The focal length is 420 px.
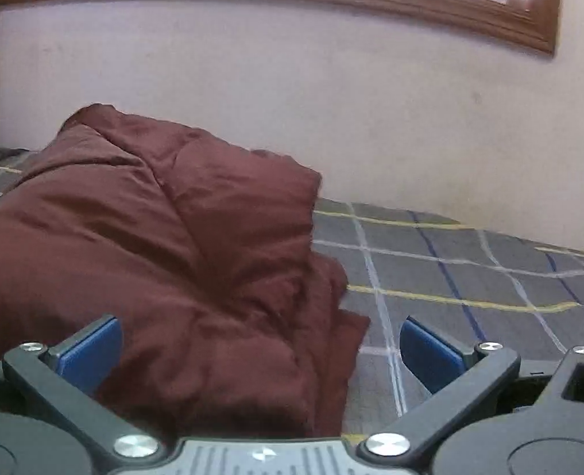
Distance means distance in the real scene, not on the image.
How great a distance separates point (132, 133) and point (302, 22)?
0.491 meters

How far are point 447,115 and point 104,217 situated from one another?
0.667 meters

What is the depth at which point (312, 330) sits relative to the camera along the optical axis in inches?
9.64

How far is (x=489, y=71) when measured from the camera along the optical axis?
690mm

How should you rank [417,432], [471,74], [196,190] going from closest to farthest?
[417,432], [196,190], [471,74]

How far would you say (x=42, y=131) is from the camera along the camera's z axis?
78.4cm

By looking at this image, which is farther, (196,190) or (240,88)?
(240,88)

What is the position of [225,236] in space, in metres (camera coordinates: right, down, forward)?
(-0.038, 0.000, 0.248)

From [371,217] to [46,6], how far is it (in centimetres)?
76.0

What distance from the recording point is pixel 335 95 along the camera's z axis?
0.734 metres

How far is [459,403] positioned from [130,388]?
0.162 m

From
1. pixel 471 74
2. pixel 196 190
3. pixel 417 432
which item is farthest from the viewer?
pixel 471 74

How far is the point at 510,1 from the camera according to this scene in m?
0.675

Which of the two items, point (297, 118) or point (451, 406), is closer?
point (451, 406)

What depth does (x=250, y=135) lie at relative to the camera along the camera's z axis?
771 mm

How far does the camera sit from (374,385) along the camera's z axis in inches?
13.10

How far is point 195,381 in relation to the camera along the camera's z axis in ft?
0.621

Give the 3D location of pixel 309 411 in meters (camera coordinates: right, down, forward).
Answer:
(0.009, 0.083, 0.193)

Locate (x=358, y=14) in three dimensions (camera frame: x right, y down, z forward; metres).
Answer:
(0.122, -0.389, 0.675)

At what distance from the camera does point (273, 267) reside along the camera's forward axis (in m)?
0.242

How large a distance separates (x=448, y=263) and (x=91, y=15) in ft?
2.533

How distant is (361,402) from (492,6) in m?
0.707

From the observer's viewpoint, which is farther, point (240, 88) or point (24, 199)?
point (240, 88)
